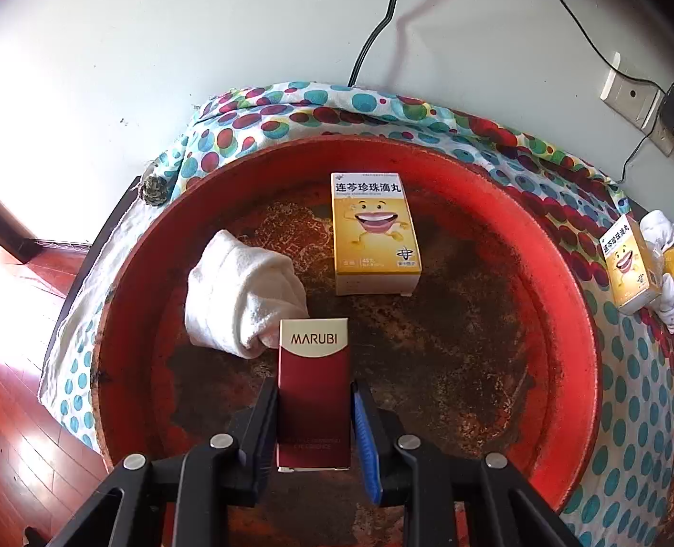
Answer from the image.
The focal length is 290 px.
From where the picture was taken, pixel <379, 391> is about 16.0 cm away.
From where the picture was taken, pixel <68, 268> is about 95.8 cm away.
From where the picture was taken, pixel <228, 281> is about 14.2 cm away.
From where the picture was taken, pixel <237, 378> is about 16.3 cm away.
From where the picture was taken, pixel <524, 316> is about 18.4 cm away.
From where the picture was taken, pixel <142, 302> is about 16.9 cm away.
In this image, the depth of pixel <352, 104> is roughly 26.7 cm.
